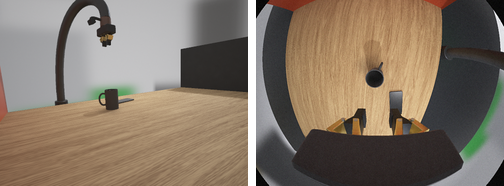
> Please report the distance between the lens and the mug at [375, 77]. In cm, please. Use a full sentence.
The mug at [375, 77] lies at roughly 45.1 centimeters from the camera.
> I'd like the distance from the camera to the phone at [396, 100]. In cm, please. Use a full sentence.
In this image, the depth of the phone at [396, 100] is roughly 49.3 centimeters.
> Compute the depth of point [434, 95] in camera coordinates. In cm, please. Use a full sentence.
The picture puts point [434, 95] at a depth of 134.1 centimeters.
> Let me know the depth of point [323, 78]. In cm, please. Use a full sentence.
In camera coordinates, point [323, 78] has a depth of 45.4 centimeters.
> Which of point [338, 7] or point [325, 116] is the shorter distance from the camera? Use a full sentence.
Comparing point [338, 7] with point [325, 116], the nearer to the camera is point [338, 7].
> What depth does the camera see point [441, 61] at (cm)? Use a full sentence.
From the lens, point [441, 61] is about 113.0 centimeters away.
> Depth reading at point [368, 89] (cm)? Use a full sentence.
Relative to the camera, point [368, 89] sits at a depth of 47.9 centimeters.
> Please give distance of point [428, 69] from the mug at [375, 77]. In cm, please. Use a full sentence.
The Euclidean distance from point [428, 69] to the mug at [375, 77] measures 30.0 centimeters.
